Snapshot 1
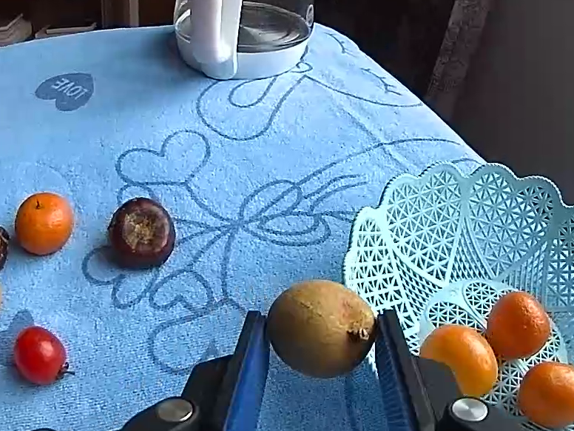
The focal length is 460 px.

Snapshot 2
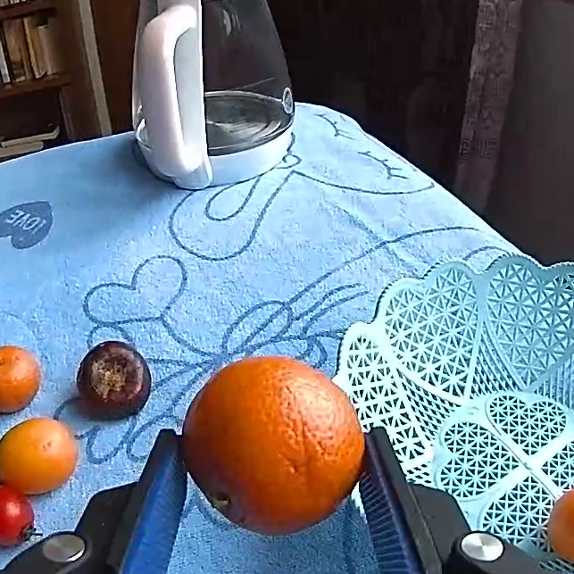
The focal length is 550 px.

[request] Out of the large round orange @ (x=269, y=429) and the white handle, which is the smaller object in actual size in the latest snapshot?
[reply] The large round orange
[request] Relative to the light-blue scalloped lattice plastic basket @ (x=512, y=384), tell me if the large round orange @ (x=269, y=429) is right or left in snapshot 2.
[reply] Left
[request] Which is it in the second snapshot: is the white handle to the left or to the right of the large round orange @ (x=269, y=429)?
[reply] Left
